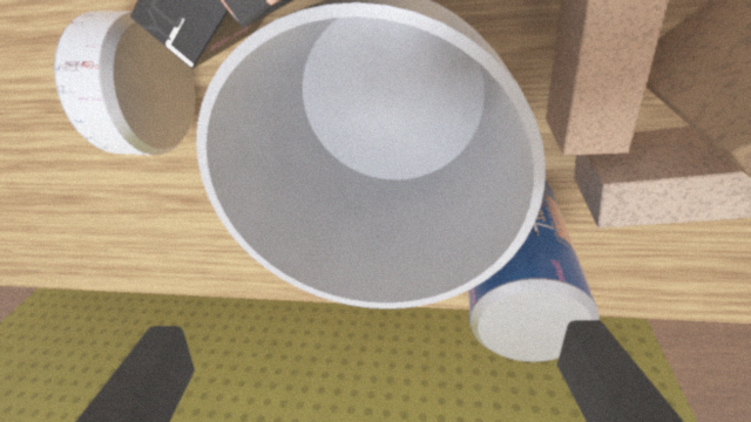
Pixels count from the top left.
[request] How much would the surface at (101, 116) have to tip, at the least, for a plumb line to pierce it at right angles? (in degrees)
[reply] 3 deg
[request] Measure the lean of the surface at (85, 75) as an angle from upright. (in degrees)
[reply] 63 deg
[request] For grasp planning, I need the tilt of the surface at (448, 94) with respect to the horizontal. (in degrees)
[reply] 0 deg
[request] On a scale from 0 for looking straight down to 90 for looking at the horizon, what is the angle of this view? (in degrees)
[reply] 37 deg
